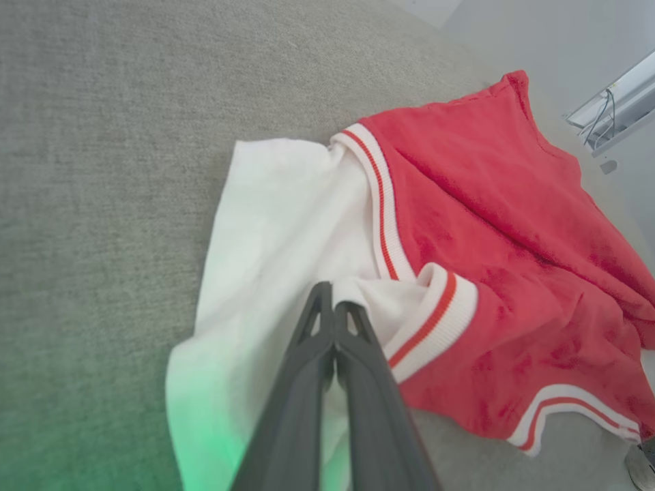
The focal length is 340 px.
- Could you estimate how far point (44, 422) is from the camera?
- ~71 mm
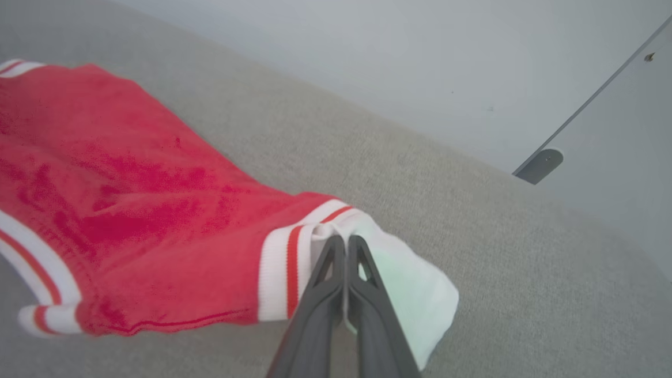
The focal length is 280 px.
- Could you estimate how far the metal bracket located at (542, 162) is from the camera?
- ~494 mm
